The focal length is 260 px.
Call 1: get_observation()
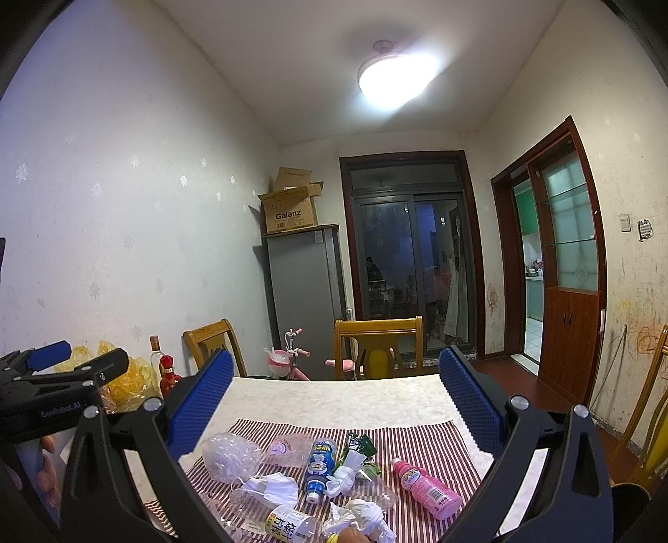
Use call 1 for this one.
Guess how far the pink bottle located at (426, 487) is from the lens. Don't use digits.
Thirty centimetres.
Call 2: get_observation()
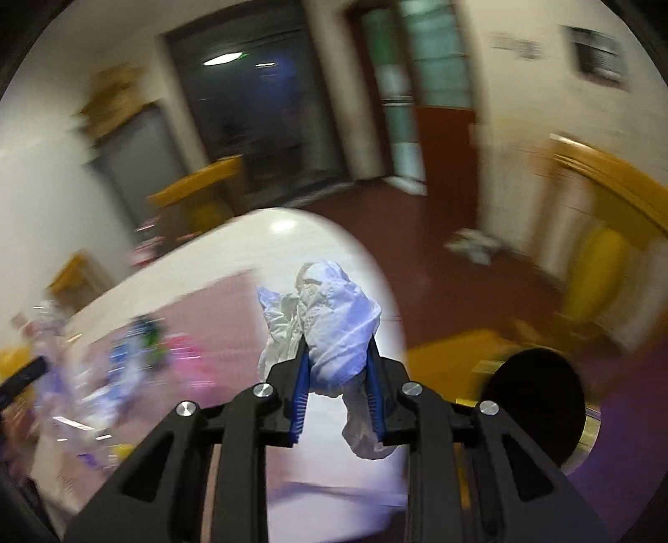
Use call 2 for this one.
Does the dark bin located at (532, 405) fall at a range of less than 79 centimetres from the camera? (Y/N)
Y.
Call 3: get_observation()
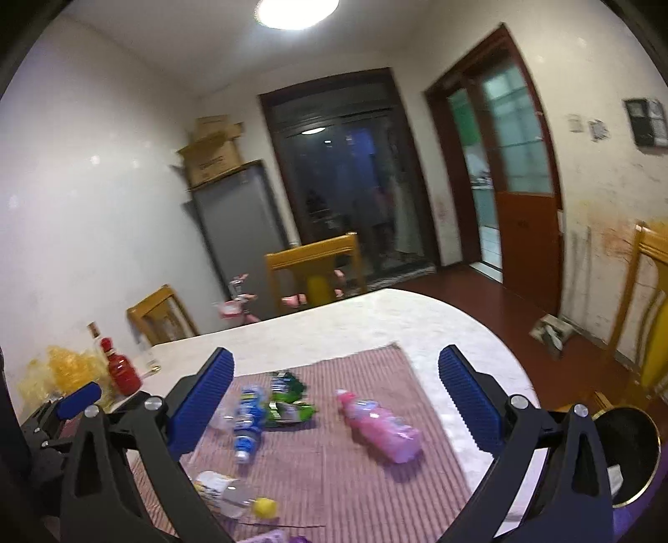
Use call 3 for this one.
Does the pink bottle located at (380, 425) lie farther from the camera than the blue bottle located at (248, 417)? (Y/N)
N.
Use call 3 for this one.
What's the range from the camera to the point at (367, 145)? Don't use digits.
Two hundred sixty-two centimetres.
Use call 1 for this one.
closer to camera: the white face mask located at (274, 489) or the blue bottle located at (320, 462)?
The white face mask.
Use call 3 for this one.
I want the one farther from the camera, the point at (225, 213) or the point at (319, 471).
The point at (225, 213).
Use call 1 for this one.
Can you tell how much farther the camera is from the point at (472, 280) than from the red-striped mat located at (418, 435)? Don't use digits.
Two hundred twenty-one centimetres.
